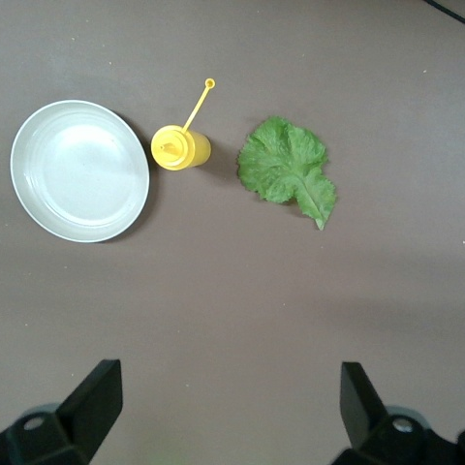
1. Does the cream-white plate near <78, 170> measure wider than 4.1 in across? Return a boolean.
True
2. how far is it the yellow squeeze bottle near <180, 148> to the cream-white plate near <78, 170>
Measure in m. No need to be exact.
0.24 m
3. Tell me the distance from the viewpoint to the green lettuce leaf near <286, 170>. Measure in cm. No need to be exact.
52 cm
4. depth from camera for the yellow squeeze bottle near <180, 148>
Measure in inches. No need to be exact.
15 in
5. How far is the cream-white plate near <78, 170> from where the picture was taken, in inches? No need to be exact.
21 in
